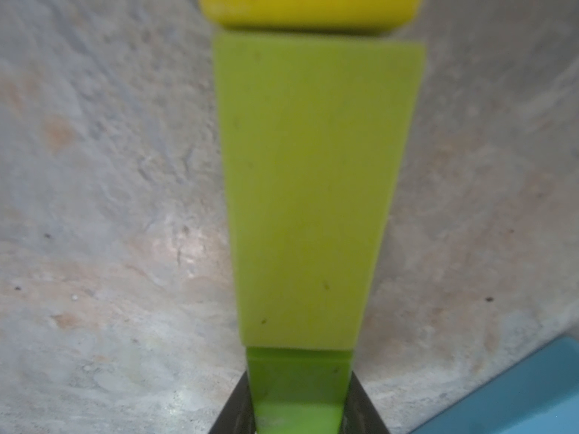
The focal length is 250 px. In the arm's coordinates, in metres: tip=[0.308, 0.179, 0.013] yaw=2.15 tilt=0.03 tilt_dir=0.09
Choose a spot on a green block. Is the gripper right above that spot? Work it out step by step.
Green block: pixel (299, 399)
Going straight down, the gripper lands at: (298, 380)
Gap right in the image ≈ 0.001 m
Gap up in the image ≈ 0.014 m (as if seen from straight overhead; perspective puts the point's pixel below the landing spot)
Image right, in the arm's axes = (cos(yaw), sin(yaw)) = (cos(2.15), sin(2.15)) = (-0.547, 0.837)
Image up, in the arm's axes = (-sin(yaw), cos(yaw)) = (-0.837, -0.547)
Move = gap right × image right + gap up × image up = 0.001 × (-0.547, 0.837) + 0.014 × (-0.837, -0.547) = (-0.012, -0.007) m
New position = tip + move = (0.308, 0.179) + (-0.012, -0.007) = (0.296, 0.172) m
Length of the move = √((-0.012)² + (-0.007)²) = 0.014 m
Lined up (within 0.02 m)? 0.014 < 0.02, so yes
